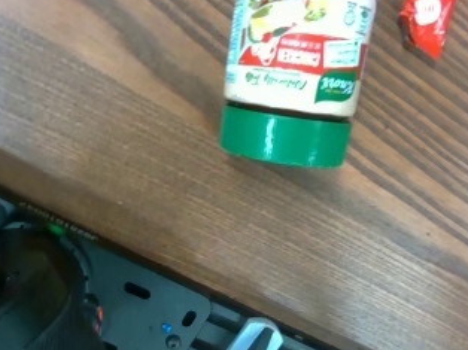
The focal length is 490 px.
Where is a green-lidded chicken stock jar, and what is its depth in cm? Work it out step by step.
Position in the image: (304, 11)
Edges: (228, 56), (361, 77)
Apparent span = sqrt((361 - 228)^2 + (77 - 56)^2) = 135 px
Physical span ≈ 6.2 cm
Distance = focal length * physical span / apparent span = 490 * 6.2 / 135 = 22.5 cm
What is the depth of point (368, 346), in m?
0.34
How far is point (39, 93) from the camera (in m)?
0.26
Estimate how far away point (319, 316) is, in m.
0.33
